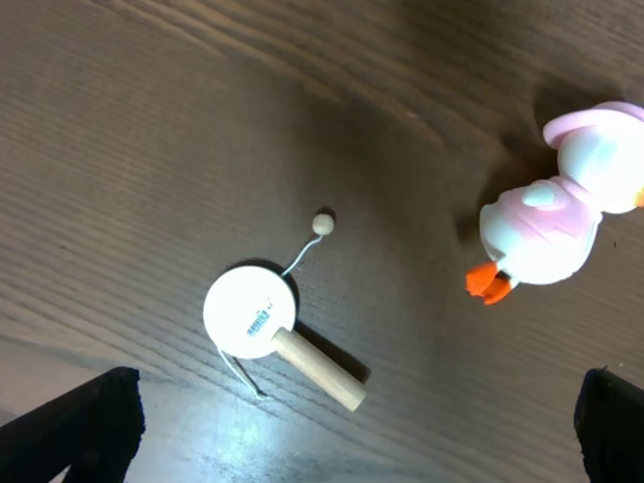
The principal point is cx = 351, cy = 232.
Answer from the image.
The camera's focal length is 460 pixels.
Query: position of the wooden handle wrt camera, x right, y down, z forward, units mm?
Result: (-28, 65, 246)
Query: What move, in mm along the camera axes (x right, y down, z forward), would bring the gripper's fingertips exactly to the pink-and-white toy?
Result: (129, -71, 122)
